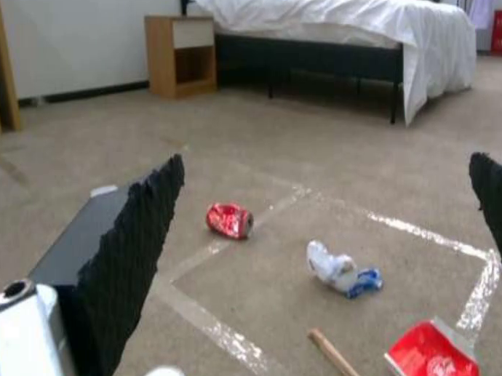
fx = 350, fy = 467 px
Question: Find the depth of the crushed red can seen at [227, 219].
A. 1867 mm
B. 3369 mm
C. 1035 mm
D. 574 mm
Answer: C

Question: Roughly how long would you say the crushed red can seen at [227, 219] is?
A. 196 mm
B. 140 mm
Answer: B

